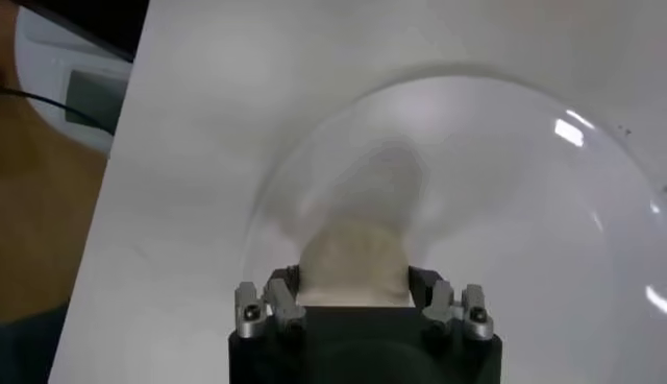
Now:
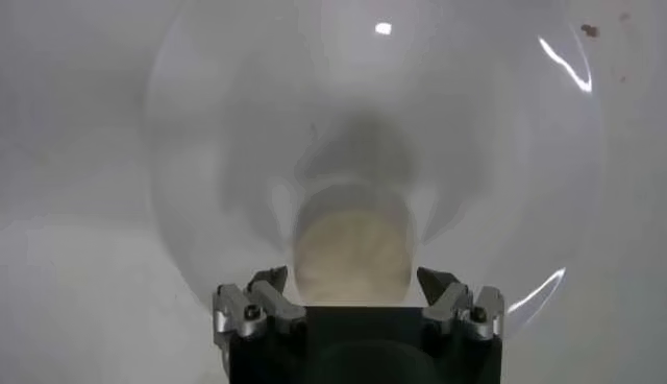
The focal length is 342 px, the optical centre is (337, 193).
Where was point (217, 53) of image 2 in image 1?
[314, 191]
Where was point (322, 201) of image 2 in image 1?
hidden
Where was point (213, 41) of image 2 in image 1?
[312, 180]
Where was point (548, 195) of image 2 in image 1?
[626, 357]
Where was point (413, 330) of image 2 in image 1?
on the gripper
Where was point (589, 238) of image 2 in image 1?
out of view
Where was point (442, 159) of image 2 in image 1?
[512, 304]
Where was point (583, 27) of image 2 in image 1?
[666, 188]
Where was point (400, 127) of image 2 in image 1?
[473, 269]
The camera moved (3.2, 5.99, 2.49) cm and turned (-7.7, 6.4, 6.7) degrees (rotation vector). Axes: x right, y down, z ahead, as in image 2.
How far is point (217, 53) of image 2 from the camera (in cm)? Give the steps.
In image 1: (314, 191)
Lens distortion: small
With the camera's turn undone = (314, 191) rotated by (7.7, -6.4, -6.7) degrees = (272, 149)
Parallax in y = 149 − 53 = 96 px
Pixels from centre = 149 − 193 = -44 px
Depth = (focal length × move down − pixels from centre × move ahead) / parallax = (342 × 5.99 − (-44) × 2.49) / 96 = (2048.58 − (-109.56)) / 96 = 2158.14 / 96 = 22.5 cm
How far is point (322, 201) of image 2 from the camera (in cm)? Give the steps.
In image 1: hidden, so can't triangulate
Estimated depth ≈ 25.0 cm
